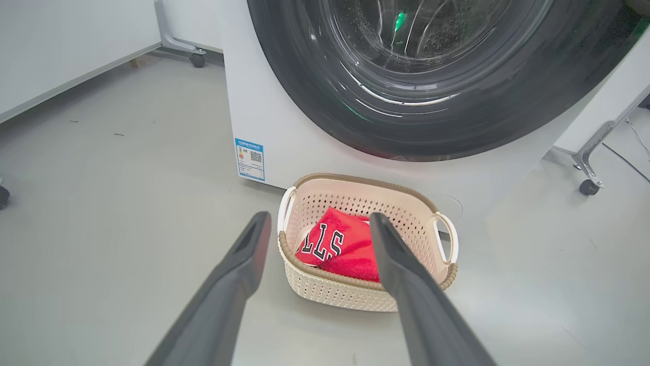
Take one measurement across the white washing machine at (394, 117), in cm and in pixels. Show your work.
Actual size ≈ 56.6 cm
Opposite edges: (231, 117), (575, 117)
Apparent size = 575 - 231 = 344 px
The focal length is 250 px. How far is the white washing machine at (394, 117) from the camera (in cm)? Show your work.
Depth = focal length * actual size / apparent size = 250 * 56.6 / 344 = 41.1 cm
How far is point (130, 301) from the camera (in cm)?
34.4
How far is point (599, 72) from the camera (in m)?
0.28
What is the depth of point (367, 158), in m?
0.47
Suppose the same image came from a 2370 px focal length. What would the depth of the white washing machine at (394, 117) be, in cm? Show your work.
Depth = focal length * actual size / apparent size = 2370 * 56.6 / 344 = 389.9 cm
